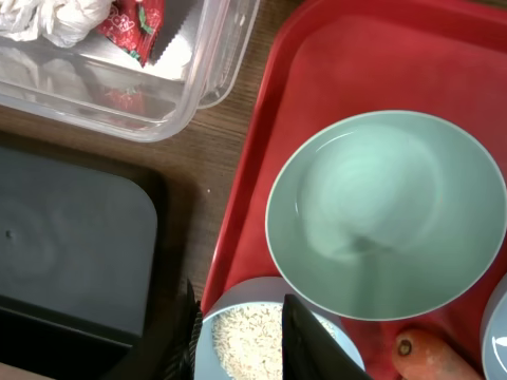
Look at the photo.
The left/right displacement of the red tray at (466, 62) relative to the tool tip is 5.0 inches right.
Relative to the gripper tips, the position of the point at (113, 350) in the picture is lower.
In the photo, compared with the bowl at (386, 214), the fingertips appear lower.
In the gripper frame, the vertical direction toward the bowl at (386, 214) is down.
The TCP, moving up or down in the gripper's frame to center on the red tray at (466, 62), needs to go 2.1 inches up.
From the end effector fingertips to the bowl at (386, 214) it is 6.4 inches.
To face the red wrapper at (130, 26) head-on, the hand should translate 2.4 inches left and 2.8 inches up.
